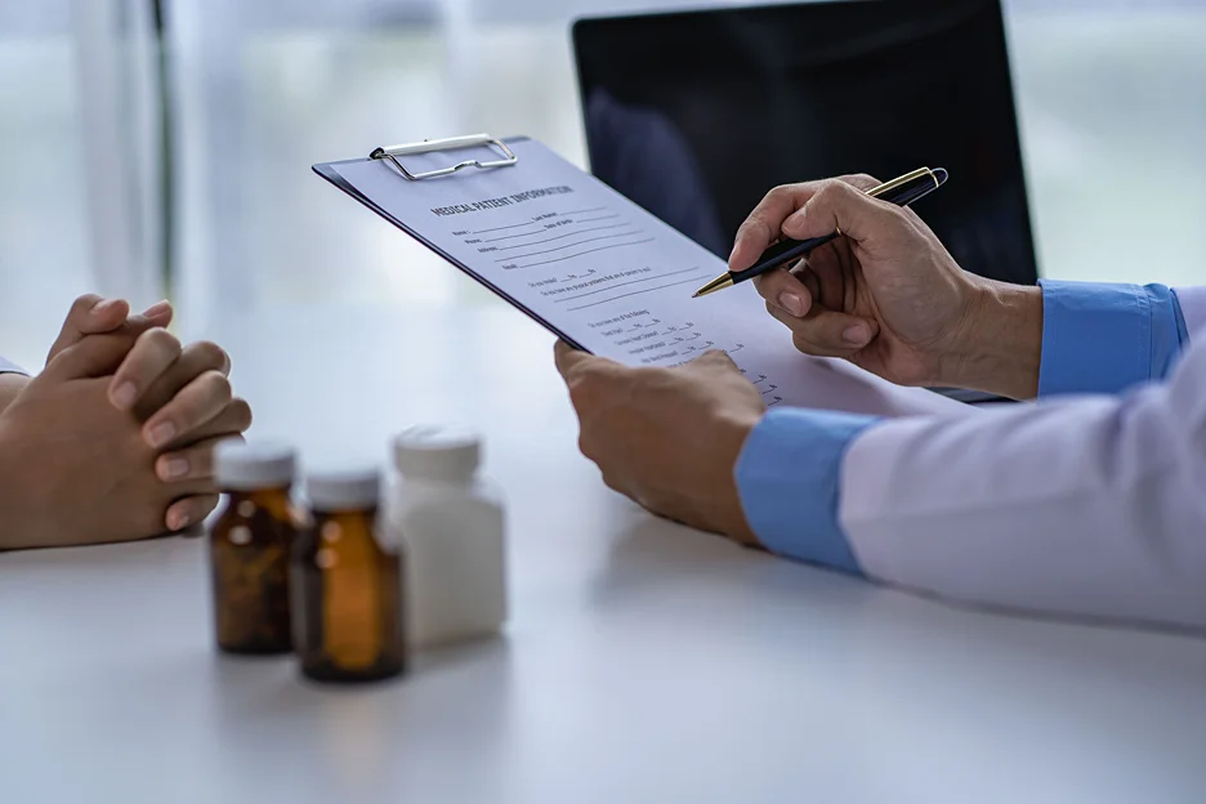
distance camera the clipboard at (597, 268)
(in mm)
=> 970 mm
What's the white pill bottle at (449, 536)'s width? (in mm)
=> 39 mm
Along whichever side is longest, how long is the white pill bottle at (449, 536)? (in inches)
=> 3.0 in
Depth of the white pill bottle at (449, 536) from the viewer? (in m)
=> 0.706 m
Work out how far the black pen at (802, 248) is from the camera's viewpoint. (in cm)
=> 100.5 cm
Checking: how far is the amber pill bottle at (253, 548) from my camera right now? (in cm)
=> 69.9 cm
